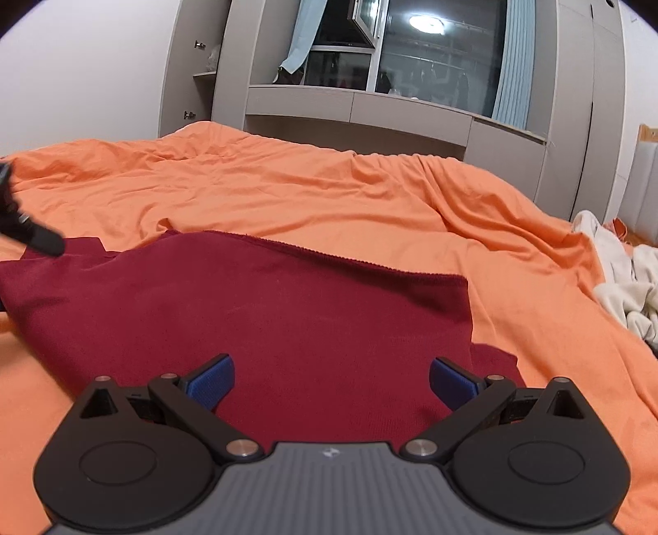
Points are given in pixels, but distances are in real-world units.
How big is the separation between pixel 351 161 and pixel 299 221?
0.39 metres

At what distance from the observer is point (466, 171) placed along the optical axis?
69.7 centimetres

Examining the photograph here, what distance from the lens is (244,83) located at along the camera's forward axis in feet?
5.10

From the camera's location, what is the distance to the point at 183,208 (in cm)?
50.7

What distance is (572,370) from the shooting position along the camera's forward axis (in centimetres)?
22.2

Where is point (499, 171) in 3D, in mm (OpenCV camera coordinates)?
(902, -625, 1398)

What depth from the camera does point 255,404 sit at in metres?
0.15

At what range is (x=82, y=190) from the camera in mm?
519

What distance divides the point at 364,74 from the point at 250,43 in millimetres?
960

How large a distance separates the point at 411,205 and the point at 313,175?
28.8 centimetres

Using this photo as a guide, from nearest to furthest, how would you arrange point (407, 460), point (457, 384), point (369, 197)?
point (407, 460) < point (457, 384) < point (369, 197)

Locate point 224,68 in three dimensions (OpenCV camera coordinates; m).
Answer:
(-0.715, -1.435, 1.533)

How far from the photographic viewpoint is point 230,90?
62.65 inches

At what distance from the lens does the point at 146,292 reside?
0.23m

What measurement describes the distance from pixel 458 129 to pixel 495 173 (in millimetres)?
315

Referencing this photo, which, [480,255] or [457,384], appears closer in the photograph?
[457,384]

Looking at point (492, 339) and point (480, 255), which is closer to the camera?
point (492, 339)
